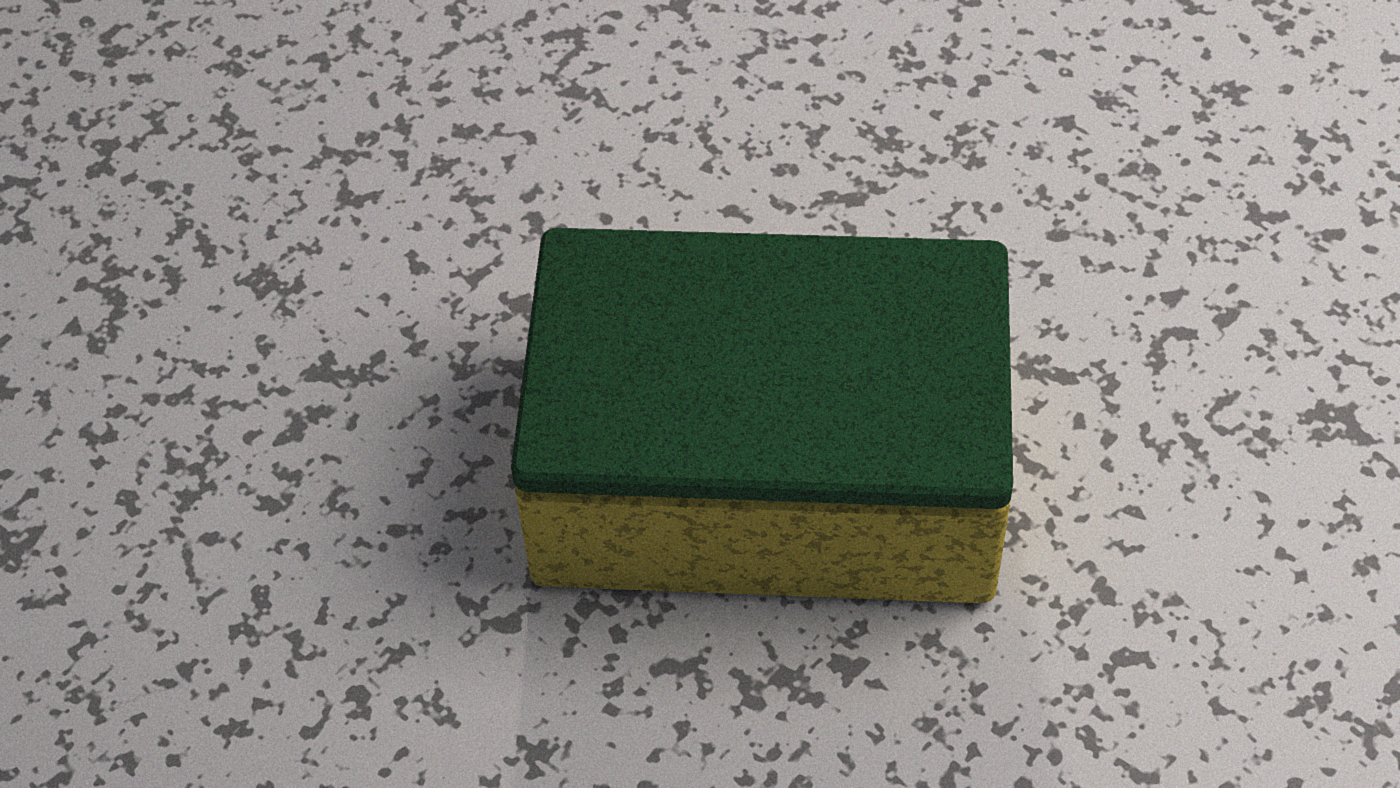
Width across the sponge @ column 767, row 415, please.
About 8.8 centimetres
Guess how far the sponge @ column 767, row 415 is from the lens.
About 39.8 centimetres
